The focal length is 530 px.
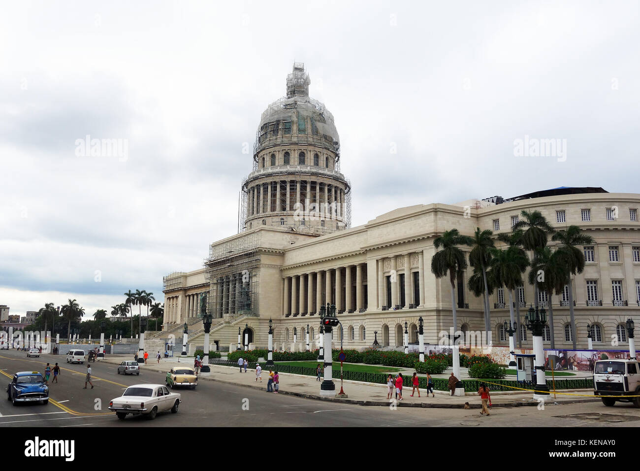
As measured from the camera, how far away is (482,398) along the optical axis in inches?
918

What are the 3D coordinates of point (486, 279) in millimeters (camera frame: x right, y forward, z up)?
(18158, 57406, -4815)

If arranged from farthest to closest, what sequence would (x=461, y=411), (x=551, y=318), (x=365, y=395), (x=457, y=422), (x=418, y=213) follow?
(x=418, y=213)
(x=551, y=318)
(x=365, y=395)
(x=461, y=411)
(x=457, y=422)

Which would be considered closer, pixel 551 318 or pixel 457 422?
pixel 457 422

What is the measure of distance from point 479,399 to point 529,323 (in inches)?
220

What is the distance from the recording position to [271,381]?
33.9 metres

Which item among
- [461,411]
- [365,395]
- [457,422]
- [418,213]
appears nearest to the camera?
[457,422]

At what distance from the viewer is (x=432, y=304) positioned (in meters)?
64.7

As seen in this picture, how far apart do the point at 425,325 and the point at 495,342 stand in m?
8.93

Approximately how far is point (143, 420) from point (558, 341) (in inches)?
2036

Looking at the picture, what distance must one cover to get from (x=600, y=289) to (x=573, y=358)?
57.4ft

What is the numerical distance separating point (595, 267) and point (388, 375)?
137 feet

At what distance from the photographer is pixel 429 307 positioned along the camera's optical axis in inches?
2554

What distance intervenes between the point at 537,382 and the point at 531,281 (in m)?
30.3

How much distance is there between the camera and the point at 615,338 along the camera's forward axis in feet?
189

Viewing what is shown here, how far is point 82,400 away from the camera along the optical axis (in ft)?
92.3

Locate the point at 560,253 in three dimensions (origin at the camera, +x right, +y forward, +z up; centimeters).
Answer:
(2500, 5450, -192)

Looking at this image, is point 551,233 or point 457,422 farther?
point 551,233

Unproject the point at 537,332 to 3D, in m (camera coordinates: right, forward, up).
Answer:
(12.28, 29.67, -5.46)

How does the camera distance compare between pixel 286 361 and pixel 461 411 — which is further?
pixel 286 361

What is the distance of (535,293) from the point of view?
55.5 metres

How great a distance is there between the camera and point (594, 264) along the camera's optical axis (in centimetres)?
6069

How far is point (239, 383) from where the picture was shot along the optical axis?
3916 cm
